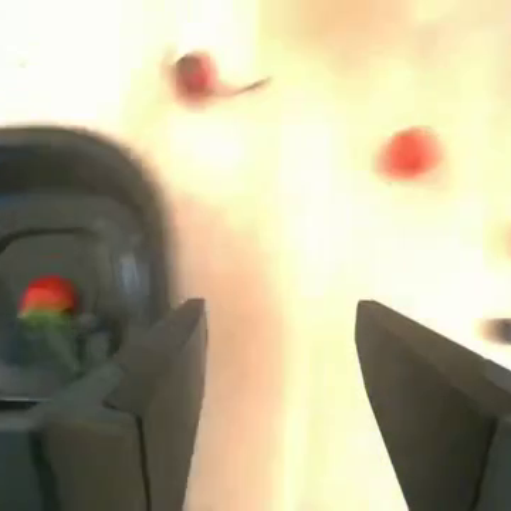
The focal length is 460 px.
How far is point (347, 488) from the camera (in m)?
0.253
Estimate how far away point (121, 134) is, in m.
0.269
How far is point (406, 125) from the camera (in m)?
0.269
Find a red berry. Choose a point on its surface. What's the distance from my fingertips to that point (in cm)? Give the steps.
Where the fingertips would meet: pixel (278, 334), depth ~ 10.9 cm
Red berry: pixel (410, 151), depth ~ 25.0 cm
Forward = object depth - fingertip depth = 25.0 - 10.9 = 14.1 cm
Right of the fingertips ~ 8.6 cm
Down from the fingertips ~ -7.5 cm
Straight-line distance = sqrt(forward**2 + right**2 + down**2) = sqrt(14.1**2 + 8.6**2 + (-7.5)**2) = 18.1 cm
